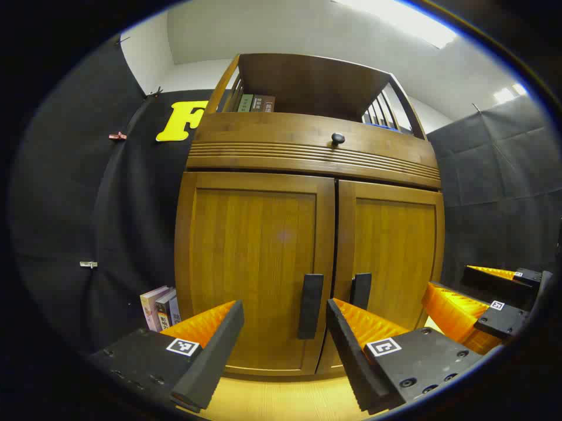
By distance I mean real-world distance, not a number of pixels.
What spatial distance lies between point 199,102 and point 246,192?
0.896 meters

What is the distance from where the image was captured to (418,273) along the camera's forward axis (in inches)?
12.45

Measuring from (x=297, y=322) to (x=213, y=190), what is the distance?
31.5 cm

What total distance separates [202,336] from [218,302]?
0.236m

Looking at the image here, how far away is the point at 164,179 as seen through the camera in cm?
72.5

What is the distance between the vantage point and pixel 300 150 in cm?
33.4

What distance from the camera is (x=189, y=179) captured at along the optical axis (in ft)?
1.018

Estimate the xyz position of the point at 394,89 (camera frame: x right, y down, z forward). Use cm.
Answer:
(42.3, -52.2, 46.0)

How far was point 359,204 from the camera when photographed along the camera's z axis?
1.073ft

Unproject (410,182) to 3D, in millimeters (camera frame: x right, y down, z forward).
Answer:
(280, -70, 332)

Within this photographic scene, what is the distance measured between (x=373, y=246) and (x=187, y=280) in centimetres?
35.1

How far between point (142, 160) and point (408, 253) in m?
1.094

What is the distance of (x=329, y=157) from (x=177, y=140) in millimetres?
781

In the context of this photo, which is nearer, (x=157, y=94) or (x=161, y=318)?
(x=161, y=318)

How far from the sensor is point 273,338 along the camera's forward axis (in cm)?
28.4

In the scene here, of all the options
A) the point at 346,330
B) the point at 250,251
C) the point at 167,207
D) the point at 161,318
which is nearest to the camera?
the point at 346,330

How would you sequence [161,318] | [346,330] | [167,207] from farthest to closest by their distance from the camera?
[167,207] > [161,318] > [346,330]

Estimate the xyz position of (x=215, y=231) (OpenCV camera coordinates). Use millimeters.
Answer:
(-113, 40, 305)

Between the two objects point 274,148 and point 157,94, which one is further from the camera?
point 157,94

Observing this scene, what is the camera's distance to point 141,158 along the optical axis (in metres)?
0.705

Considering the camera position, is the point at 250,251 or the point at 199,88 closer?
the point at 250,251

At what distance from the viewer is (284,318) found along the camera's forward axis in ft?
0.955

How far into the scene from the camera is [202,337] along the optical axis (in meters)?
0.081
